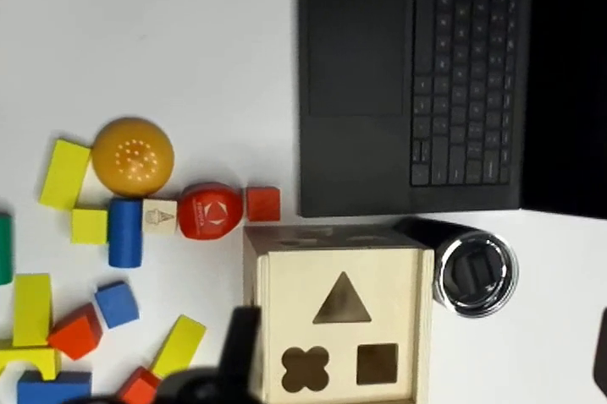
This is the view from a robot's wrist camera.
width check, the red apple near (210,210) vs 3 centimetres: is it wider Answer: Yes
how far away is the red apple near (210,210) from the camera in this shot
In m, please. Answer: 0.536 metres
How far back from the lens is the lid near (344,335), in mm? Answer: 490 millimetres
